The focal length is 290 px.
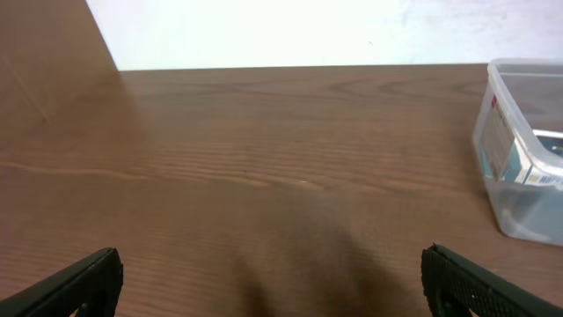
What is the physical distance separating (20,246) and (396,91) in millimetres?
553

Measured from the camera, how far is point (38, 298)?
0.062 m

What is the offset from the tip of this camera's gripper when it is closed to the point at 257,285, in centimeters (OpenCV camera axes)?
(-2.2, 7.7, 15.3)

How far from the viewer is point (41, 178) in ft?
1.301

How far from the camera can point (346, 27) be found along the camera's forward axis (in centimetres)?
54.0

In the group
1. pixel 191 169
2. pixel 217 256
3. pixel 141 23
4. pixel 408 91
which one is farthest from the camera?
pixel 141 23

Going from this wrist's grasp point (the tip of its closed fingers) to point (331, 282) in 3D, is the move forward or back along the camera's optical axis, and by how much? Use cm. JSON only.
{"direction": "forward", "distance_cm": 15.0}

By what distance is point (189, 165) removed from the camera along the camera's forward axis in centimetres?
38.5

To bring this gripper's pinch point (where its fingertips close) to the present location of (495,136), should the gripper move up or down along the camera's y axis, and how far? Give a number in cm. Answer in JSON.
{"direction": "up", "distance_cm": 5.7}

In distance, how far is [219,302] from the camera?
0.240 metres

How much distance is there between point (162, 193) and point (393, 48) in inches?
19.19

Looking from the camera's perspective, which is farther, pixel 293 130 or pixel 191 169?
pixel 293 130

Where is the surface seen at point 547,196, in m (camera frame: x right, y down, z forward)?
(0.201, 0.029, 0.215)

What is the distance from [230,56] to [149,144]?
0.943ft

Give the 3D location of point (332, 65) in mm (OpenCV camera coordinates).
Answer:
(103, -195, 594)

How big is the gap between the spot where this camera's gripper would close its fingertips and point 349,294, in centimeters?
16.9

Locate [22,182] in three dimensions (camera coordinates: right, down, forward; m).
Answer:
(-0.362, 0.033, 0.392)

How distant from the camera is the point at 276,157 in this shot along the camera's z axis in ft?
1.255

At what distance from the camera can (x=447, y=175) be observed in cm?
32.7

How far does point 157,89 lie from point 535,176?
0.607m

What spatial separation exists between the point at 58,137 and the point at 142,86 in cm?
19.3

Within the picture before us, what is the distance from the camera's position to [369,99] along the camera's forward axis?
475 millimetres

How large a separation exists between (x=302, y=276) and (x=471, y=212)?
0.183 metres

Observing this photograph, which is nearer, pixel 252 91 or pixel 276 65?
pixel 252 91

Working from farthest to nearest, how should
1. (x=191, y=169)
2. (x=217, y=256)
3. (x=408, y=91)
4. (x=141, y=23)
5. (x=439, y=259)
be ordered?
(x=141, y=23), (x=408, y=91), (x=191, y=169), (x=217, y=256), (x=439, y=259)

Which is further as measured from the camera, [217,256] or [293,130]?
[293,130]

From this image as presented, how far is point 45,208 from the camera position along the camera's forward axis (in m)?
0.349
